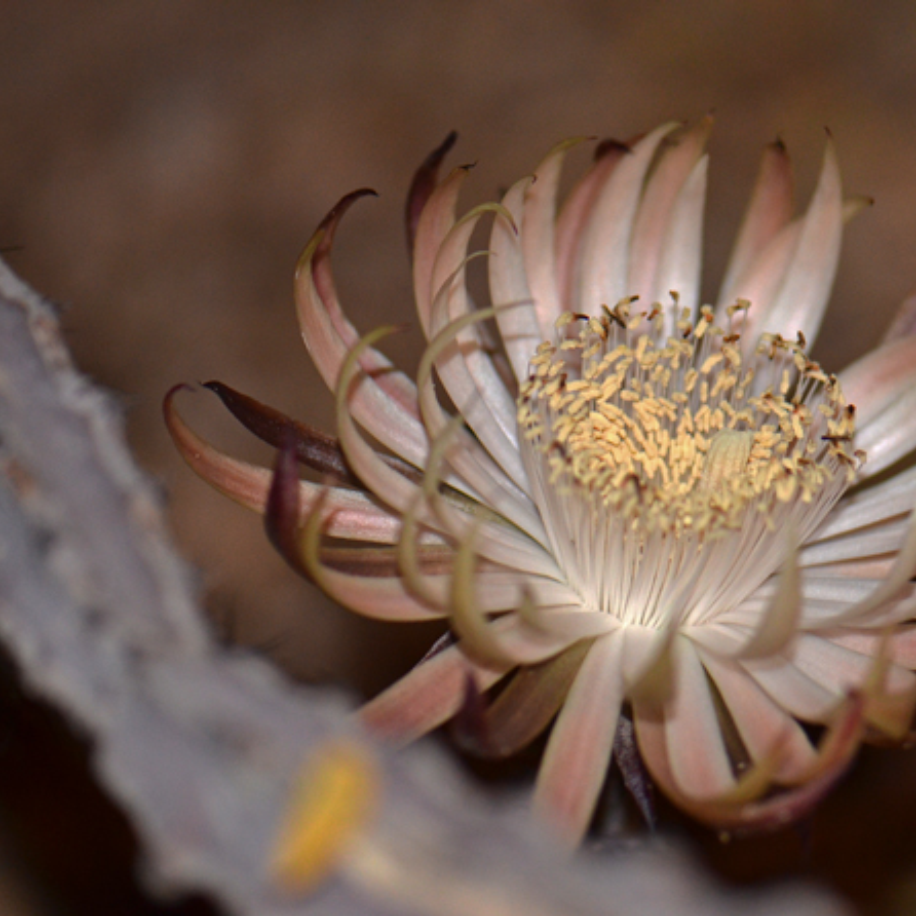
How far does the camera sit from the narrow outer petal @ (582,744)?

approx. 4.1 inches

the depth at the cluster of stamen @ (682,420)?

approx. 5.1 inches

Of the spot at pixel (210,752) and the spot at pixel (654,528), which has the smaller depth?

the spot at pixel (210,752)

From where this photo was taken, how far away is the spot at pixel (785,442)?

approx. 5.0 inches

